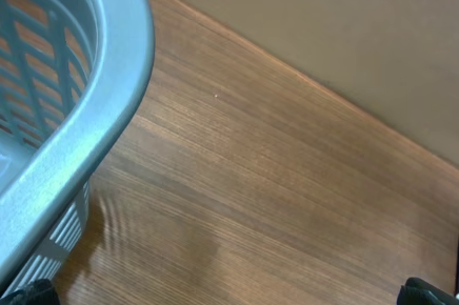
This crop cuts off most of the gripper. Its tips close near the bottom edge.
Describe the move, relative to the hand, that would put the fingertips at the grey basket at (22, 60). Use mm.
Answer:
129 mm left / 45 mm up / 150 mm forward
